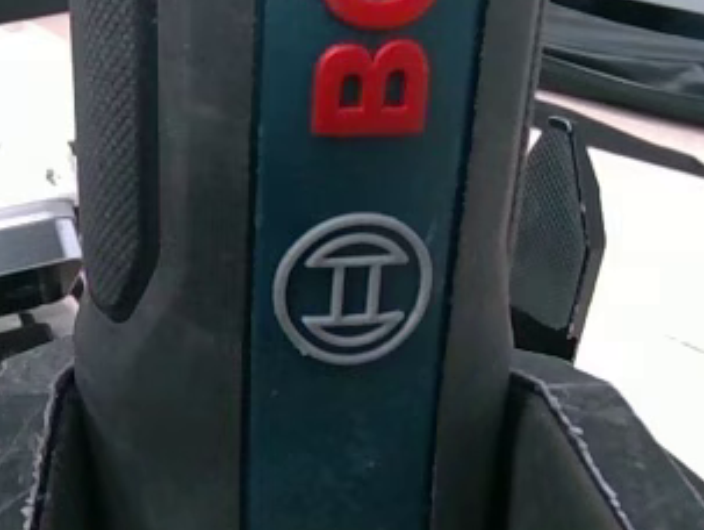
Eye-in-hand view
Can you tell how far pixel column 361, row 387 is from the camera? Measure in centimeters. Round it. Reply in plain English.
Pixel column 361, row 387 lies at roughly 7 centimeters from the camera.
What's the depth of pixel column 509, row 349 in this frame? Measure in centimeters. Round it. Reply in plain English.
Pixel column 509, row 349 appears at a camera distance of 8 centimeters.
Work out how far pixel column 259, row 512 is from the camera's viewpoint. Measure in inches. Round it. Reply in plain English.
Pixel column 259, row 512 appears at a camera distance of 3 inches.
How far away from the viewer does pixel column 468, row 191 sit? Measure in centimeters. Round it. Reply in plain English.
Seen from the camera, pixel column 468, row 191 lies at a depth of 7 centimeters.
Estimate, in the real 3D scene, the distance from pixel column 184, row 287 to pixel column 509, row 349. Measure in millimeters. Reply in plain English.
The distance of pixel column 184, row 287 from pixel column 509, row 349 is about 29 millimeters.
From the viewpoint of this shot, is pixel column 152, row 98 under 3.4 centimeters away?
No.
